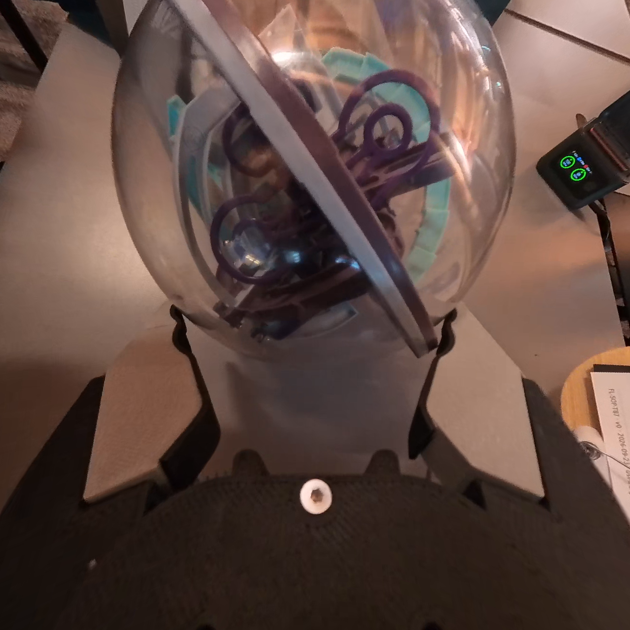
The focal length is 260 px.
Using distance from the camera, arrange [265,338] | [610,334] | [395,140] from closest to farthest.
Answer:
[395,140] < [265,338] < [610,334]

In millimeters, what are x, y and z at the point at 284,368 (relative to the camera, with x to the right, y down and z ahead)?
(-23, 41, 201)

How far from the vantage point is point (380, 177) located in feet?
0.225

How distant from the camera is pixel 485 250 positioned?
0.089 meters

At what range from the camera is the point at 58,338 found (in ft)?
0.571

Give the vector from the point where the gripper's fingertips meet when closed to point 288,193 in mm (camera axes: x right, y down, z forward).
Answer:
(-6, -17, -86)

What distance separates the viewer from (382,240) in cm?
6.2

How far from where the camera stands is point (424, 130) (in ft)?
0.227

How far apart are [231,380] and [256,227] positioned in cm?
14.5

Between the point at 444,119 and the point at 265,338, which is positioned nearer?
the point at 444,119

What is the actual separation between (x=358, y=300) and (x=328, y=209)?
0.027 m

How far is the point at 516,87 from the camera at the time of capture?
349 millimetres

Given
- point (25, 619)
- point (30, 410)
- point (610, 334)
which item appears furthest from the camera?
point (610, 334)

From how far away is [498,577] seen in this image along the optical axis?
1.60 inches

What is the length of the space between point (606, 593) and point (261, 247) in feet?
0.309

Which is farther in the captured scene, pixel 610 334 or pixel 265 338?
pixel 610 334

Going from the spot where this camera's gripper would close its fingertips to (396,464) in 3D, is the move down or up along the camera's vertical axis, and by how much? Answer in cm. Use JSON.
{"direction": "down", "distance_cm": 4.7}

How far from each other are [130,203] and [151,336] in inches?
1.77

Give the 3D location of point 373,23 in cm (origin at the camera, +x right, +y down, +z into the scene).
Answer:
(1.5, -7.3, 6.6)

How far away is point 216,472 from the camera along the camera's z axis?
0.176m

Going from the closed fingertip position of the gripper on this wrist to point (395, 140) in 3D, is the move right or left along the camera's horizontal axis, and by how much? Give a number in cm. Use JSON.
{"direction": "right", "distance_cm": 2.1}

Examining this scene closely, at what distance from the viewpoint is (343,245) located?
66 mm

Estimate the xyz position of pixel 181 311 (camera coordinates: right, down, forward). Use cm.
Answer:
(-5.4, -0.2, 10.6)

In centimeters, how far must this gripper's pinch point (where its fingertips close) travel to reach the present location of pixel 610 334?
34.6

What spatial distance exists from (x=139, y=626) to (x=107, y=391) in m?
0.056

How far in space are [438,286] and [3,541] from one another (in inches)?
4.47

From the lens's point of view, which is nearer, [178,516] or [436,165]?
[178,516]
